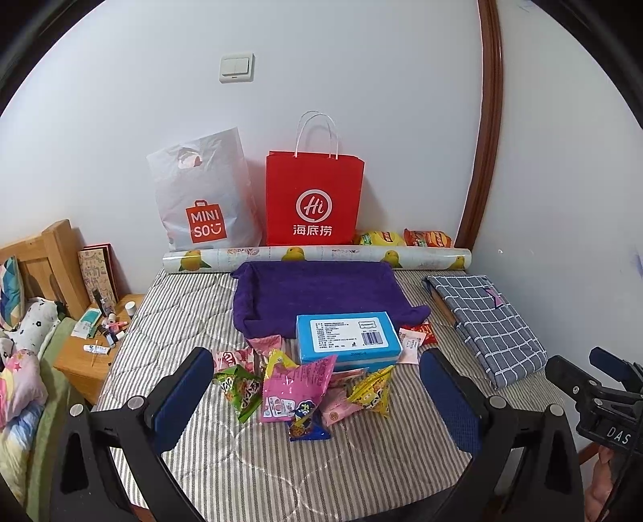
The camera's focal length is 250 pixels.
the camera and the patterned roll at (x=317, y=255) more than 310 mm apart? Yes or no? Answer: yes
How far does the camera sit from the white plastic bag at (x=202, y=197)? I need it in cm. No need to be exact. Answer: I'd say 48 cm.
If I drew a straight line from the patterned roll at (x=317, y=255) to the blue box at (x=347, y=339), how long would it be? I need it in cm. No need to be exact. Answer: Roughly 27 cm.
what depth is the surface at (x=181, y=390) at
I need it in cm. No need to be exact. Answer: 7 cm, roughly.
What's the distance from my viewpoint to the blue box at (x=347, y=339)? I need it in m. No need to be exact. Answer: Estimated at 0.36 m.
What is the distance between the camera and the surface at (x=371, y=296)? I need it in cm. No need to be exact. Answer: Estimated at 55 cm.
